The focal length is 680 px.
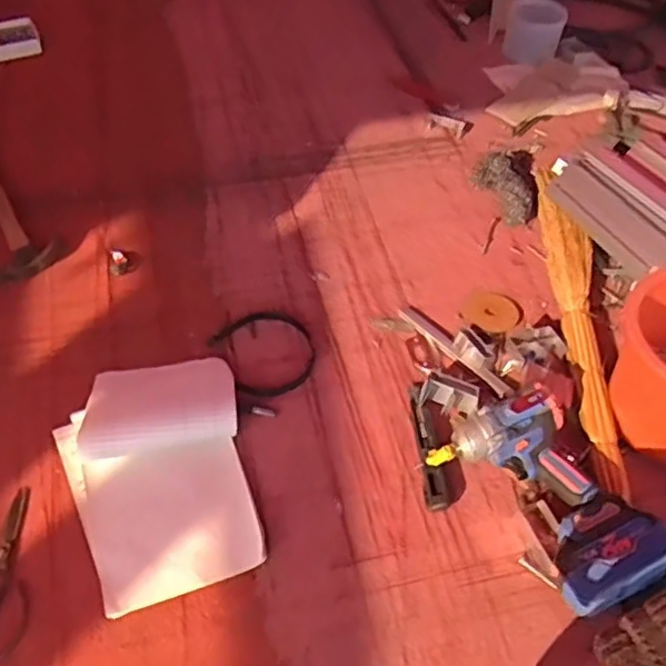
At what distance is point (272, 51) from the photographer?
58.55 inches

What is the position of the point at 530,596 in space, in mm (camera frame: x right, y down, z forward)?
(223, 297, 774)

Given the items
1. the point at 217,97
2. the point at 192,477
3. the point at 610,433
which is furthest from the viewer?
the point at 217,97

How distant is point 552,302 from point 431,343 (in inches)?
8.40

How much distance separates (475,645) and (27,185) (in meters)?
1.00

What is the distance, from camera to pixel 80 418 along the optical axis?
85.4 cm

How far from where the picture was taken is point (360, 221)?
3.708ft

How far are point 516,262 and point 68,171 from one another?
0.80m

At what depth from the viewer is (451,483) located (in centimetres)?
83.8

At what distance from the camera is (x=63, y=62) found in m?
1.42

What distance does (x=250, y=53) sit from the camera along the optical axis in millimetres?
1509

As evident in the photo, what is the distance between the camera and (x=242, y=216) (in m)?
1.12

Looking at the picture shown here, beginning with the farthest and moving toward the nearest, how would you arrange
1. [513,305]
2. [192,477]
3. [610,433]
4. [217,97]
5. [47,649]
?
[217,97] > [513,305] > [610,433] > [192,477] > [47,649]

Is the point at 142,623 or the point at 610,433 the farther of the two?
the point at 610,433

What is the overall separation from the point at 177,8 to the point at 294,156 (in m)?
0.56

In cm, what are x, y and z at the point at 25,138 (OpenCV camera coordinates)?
(-57.8, -36.5, 125.6)

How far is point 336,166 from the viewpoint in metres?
1.22

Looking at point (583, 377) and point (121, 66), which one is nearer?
point (583, 377)

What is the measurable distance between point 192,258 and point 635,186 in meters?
0.70

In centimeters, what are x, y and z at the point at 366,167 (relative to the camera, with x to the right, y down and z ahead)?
(5.9, -29.5, 121.6)

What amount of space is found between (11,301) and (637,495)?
904 mm

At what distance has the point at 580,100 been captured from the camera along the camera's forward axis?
56.35 inches
